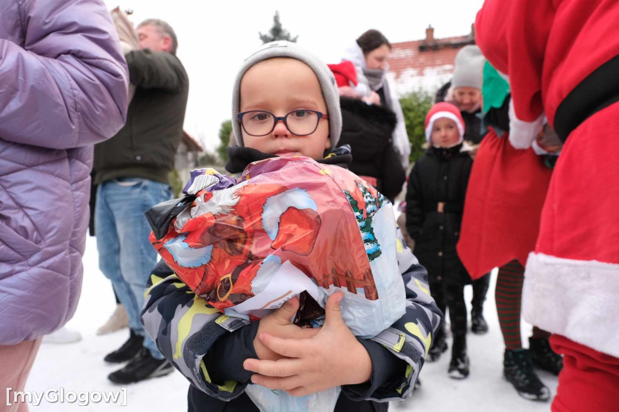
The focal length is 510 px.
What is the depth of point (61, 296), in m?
0.868
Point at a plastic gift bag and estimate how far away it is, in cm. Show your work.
Pixel: (288, 249)
Opposite edges: (173, 217), (403, 283)
Span in pixels = √((403 - 173)² + (283 - 217)²) = 239 px
Actual span ≈ 29.0 cm
Distance = focal length × actual span / span in pixels = 510 × 29.0 / 239 = 61.9 cm
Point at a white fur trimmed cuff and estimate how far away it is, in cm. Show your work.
Pixel: (523, 129)
Opposite edges: (512, 99), (528, 148)
Span in pixels = √((528 - 512)² + (148 - 99)²) = 52 px
Actual span ≈ 12.5 cm
Distance = focal length × actual span / span in pixels = 510 × 12.5 / 52 = 122.6 cm
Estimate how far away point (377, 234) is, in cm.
64.0
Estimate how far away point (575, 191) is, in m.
0.760
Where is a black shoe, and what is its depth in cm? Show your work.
Pixel: (142, 368)
Opposite edges: (107, 378), (169, 362)
Span in pixels = √((169 - 107)² + (378 - 362)²) = 64 px
Actual span ≈ 19.5 cm
Distance = focal length × actual span / span in pixels = 510 × 19.5 / 64 = 155.4 cm
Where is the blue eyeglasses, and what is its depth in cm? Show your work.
Pixel: (289, 120)
Opposite edges: (240, 122), (328, 118)
Span in pixels = √((328 - 240)² + (122 - 118)²) = 88 px
Actual span ≈ 14.0 cm
Distance = focal length × actual span / span in pixels = 510 × 14.0 / 88 = 81.1 cm
